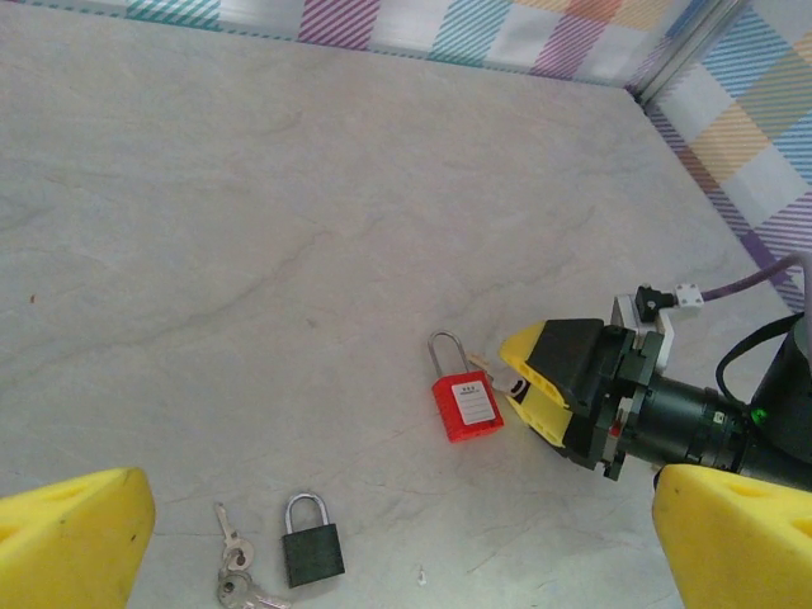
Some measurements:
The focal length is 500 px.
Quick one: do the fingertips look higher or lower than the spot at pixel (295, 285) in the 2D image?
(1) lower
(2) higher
1
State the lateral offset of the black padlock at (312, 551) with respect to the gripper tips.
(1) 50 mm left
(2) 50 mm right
1
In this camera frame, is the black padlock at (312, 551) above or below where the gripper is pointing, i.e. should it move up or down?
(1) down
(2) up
1
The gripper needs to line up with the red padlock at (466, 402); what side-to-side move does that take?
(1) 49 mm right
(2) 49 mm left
1
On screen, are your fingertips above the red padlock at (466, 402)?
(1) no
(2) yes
1
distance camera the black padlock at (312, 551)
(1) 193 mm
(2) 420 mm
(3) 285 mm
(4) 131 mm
3
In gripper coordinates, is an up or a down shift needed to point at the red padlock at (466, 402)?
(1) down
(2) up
1
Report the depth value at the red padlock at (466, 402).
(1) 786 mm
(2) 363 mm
2
